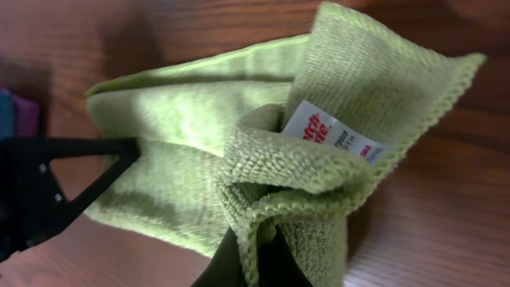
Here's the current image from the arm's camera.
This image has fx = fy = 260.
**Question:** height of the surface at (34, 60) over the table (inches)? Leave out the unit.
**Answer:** 0.0

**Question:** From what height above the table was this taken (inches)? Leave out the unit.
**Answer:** 5.6

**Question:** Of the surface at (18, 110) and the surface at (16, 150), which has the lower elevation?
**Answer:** surface at (18, 110)

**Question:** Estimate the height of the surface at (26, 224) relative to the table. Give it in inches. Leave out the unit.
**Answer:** 3.1

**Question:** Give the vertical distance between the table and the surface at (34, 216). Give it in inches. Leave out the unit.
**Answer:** 2.9

